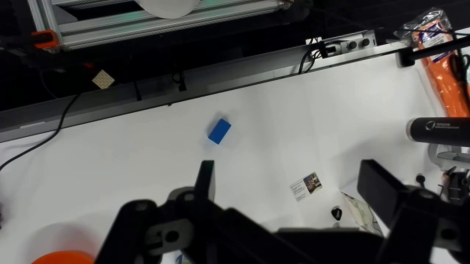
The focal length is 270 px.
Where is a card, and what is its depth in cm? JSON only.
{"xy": [307, 185], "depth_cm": 74.8}
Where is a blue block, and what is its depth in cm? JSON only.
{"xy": [219, 131], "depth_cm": 68.3}
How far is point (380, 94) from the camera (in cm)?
75.9
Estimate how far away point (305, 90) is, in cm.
72.4
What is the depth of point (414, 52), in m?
0.722
